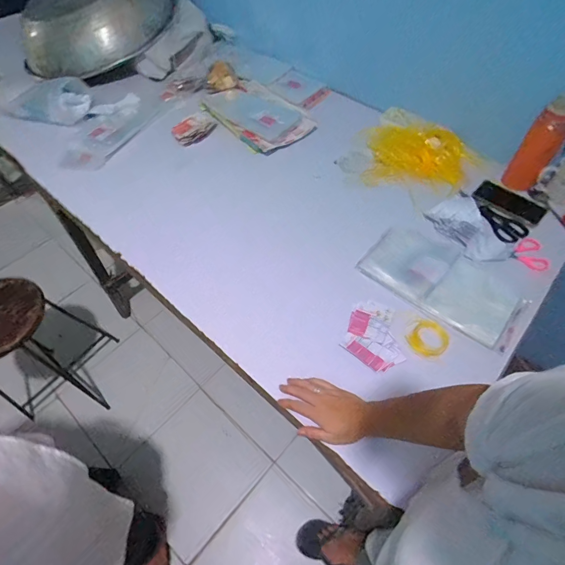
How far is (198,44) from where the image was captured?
1282 mm

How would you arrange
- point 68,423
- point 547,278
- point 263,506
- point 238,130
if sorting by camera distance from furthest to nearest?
1. point 68,423
2. point 263,506
3. point 238,130
4. point 547,278

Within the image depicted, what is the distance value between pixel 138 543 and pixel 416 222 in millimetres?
1289

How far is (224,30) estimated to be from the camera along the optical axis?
1.34 m

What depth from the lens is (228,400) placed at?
1391 mm

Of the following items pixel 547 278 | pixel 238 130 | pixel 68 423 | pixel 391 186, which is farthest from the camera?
pixel 68 423

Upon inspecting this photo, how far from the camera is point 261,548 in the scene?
1.19 metres

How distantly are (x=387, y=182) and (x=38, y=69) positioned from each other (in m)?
1.35

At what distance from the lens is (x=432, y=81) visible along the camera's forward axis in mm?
1070

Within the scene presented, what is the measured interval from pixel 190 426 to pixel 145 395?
0.914 ft

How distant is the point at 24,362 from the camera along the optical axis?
1.48 m

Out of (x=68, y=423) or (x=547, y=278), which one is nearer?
(x=547, y=278)

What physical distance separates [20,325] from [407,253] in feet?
3.52

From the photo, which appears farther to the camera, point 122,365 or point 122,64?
point 122,365

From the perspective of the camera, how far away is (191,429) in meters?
1.34

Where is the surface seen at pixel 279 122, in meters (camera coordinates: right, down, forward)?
(-0.010, -0.494, 1.108)

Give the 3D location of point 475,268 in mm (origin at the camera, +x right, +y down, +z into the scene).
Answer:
(428, -31, 795)

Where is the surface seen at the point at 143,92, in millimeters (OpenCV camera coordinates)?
(-492, -675, 1273)

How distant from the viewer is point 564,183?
87.0cm

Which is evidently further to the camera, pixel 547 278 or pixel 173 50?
pixel 173 50

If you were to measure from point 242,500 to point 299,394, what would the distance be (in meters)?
0.84

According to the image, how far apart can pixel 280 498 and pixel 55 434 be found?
2.937ft

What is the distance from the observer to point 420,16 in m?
0.87
